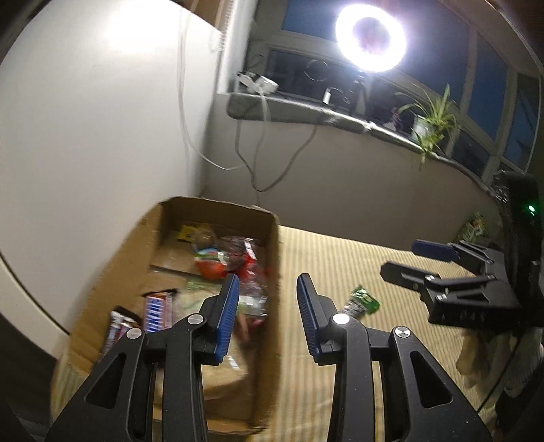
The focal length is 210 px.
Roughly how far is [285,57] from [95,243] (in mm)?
1389

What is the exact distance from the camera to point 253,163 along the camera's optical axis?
2.086 ft

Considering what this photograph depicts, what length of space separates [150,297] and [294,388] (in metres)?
0.165

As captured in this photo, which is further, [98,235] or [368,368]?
[98,235]

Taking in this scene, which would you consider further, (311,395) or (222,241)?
(222,241)

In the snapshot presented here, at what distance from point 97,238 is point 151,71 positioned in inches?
10.35

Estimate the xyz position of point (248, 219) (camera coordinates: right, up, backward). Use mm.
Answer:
(-28, 10, -293)

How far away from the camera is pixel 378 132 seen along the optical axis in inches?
21.21

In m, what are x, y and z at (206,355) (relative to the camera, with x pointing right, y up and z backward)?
(-0.023, -0.048, -0.065)

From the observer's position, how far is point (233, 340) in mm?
163

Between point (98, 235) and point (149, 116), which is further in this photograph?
point (149, 116)

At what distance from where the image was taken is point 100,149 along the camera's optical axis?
18.4 centimetres

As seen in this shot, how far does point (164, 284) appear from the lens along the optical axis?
0.750 feet

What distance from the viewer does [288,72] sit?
1074mm

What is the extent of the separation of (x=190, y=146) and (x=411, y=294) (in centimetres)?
58.0

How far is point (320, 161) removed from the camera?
616 mm

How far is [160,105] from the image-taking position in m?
0.289

